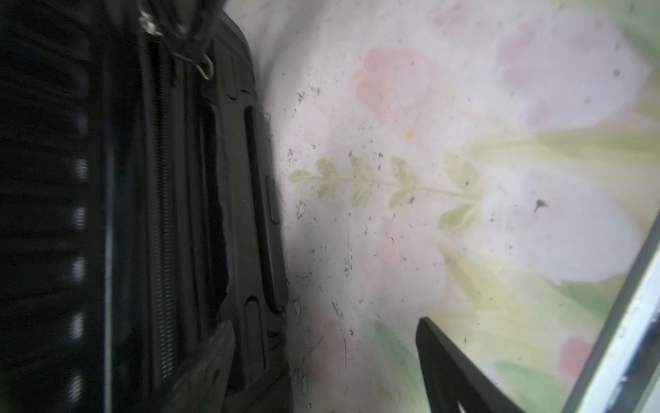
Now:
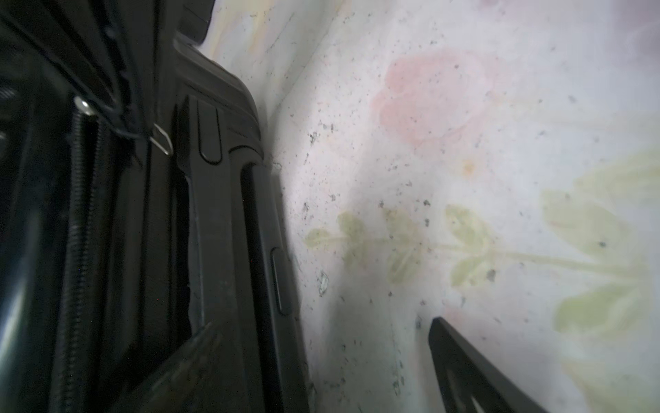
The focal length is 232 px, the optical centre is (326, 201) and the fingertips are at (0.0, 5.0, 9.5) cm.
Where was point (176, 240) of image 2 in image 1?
[204, 153]
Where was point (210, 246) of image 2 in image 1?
[235, 160]
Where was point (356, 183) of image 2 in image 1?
[333, 137]
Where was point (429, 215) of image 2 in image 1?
[381, 163]
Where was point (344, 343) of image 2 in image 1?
[313, 249]
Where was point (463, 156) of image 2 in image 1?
[407, 126]
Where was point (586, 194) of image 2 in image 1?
[465, 155]
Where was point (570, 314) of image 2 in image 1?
[446, 219]
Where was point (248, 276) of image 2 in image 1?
[250, 193]
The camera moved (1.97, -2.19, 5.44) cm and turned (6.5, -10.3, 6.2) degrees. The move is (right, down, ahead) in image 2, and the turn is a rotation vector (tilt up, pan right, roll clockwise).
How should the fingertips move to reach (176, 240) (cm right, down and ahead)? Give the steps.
In image 1: (204, 153)
Lens distortion: small
Corrected for the turn = (204, 153) rotated by (-6.5, 10.3, -6.2) degrees = (252, 193)
Disparity in x = 252 − 176 = 76 px
Pixels from centre = 252 − 326 = -74 px
Depth = (focal length × move right − pixels from centre × move ahead) ÷ disparity = (232 × 1.97 − (-74) × 5.44) ÷ 76 = (457.04 − (-402.56)) ÷ 76 = 859.6 ÷ 76 = 11.3 cm
Right of the camera = (x − centre x) × depth ÷ focal length = (176 − 326) × 11.3 ÷ 232 = -7.3 cm
Down from the camera = (y − centre y) × depth ÷ focal length = (240 − 201) × 11.3 ÷ 232 = 1.9 cm
Offset = (right, down, depth) − fingertips = (-7.3, 1.9, 11.3) − (0.0, 5.0, 9.5) = (-7.3, -3.1, 1.8) cm
Between the fingers? no
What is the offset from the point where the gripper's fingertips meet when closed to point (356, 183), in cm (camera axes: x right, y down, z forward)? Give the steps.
In image 1: (333, 137)
Lens distortion: small, but non-square pixels can throw off triangulation
Estimated depth ≈ 15.8 cm
Right of the camera = (x − centre x) × depth ÷ focal length = (356 − 326) × 15.8 ÷ 232 = 2.0 cm
Down from the camera = (y − centre y) × depth ÷ focal length = (183 − 201) × 15.8 ÷ 232 = -1.2 cm
Offset = (right, down, depth) − fingertips = (2.0, -1.2, 15.8) − (0.0, 5.0, 9.5) = (2.0, -6.2, 6.3) cm
Between the fingers? no
